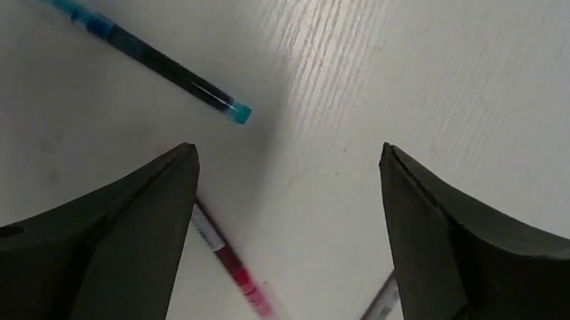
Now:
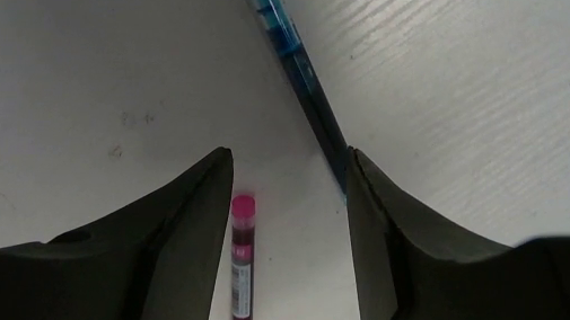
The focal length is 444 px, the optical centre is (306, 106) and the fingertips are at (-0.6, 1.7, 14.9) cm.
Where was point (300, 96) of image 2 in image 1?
[137, 58]
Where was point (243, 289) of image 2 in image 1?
[205, 227]
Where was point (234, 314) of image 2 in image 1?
[212, 250]
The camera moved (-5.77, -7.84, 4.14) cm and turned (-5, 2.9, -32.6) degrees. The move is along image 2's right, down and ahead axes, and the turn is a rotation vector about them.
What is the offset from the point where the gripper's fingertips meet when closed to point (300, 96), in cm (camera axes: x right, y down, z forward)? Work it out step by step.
Match in image 1: (137, 58)
Lens distortion: small
Without the rotation = (137, 58) rotated by (5, -2.9, 32.6) degrees = (174, -75)
Shift in y = -75 - 96 = -171 px
Pixels from centre = -75 - 106 = -181 px
Depth = (focal length × move down - pixels from centre × move ahead) / shift = (444 × (-7.84) - (-181) × 4.14) / (-171) = (-3480.96 - (-749.34)) / (-171) = -2731.62 / (-171) = 16.0 cm
Right of the camera = (x - centre x) × depth / focal length = (300 - 306) × 16.0 / 444 = -0.2 cm
Down from the camera = (y - centre y) × depth / focal length = (96 - 106) × 16.0 / 444 = -0.4 cm
Offset = (right, down, depth) - fingertips = (-0.2, -0.4, 16.0) - (-0.6, 1.7, 14.9) = (0.4, -2.1, 1.1) cm
Between the fingers? no
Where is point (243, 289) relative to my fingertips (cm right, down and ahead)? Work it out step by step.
Match in image 1: (205, 227)
Lens distortion: small
Without the rotation = (205, 227) rotated by (5, -2.9, 32.6) degrees = (145, 111)
Shift in y = 111 - 289 = -178 px
Pixels from centre = 111 - 106 = 5 px
Depth = (focal length × move down - pixels from centre × move ahead) / shift = (444 × (-7.84) - 5 × 4.14) / (-178) = (-3480.96 - 20.7) / (-178) = -3501.66 / (-178) = 19.7 cm
Right of the camera = (x - centre x) × depth / focal length = (243 - 306) × 19.7 / 444 = -2.8 cm
Down from the camera = (y - centre y) × depth / focal length = (289 - 106) × 19.7 / 444 = 8.1 cm
Offset = (right, down, depth) - fingertips = (-2.8, 8.1, 19.7) - (-0.6, 1.7, 14.9) = (-2.2, 6.4, 4.8) cm
Between the fingers? no
